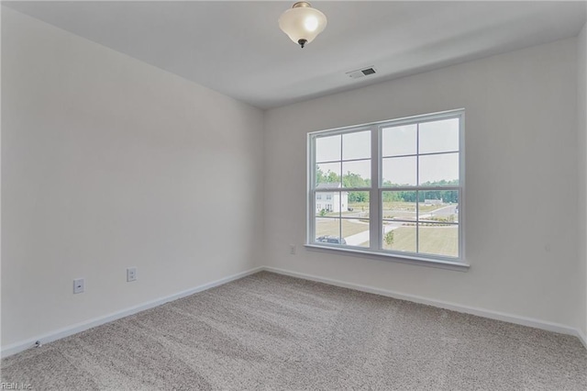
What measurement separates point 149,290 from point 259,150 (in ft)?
7.63

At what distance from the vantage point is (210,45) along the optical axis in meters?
2.39

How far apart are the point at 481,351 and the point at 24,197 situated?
11.7 feet

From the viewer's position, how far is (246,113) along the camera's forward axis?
3.91 metres

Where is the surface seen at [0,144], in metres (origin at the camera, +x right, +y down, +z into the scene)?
(-2.05, -0.36, 1.91)

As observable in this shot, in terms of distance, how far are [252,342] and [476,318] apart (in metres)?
2.07

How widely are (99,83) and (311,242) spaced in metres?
2.90

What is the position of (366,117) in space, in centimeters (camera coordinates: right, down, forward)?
(87, -94, 328)

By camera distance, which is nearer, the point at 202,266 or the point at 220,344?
the point at 220,344

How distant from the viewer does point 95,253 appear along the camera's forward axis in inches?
94.5

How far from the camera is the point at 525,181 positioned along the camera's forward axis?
242cm

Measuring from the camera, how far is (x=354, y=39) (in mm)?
2285

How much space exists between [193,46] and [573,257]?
12.0 feet

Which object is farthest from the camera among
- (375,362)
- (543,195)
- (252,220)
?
(252,220)

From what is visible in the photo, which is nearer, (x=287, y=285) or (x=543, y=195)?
(x=543, y=195)

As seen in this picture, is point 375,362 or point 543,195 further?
point 543,195

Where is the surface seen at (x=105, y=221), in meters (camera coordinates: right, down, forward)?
(-1.69, 0.23, 2.46)

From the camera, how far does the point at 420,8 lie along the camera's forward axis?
6.32ft

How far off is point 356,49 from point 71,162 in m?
2.61

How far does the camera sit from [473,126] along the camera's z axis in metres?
2.65

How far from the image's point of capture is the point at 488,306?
2572mm

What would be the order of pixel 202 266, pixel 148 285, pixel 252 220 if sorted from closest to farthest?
pixel 148 285 → pixel 202 266 → pixel 252 220

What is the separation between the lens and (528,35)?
2225 millimetres
